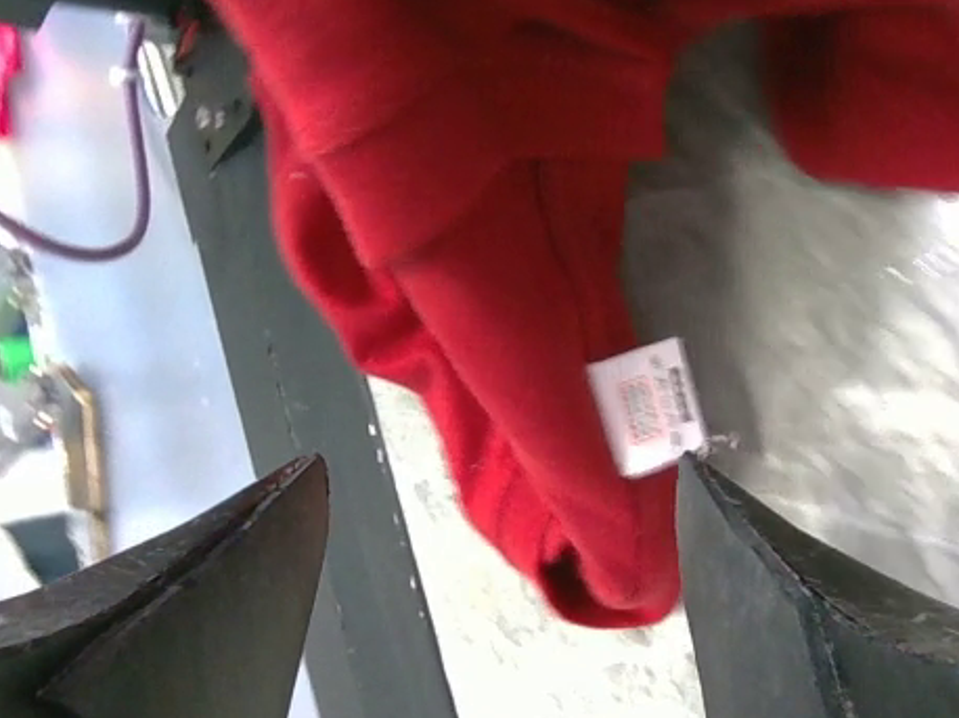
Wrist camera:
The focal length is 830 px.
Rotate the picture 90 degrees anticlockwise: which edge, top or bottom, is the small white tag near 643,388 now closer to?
Top.
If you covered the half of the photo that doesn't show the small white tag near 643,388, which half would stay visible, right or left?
Right.
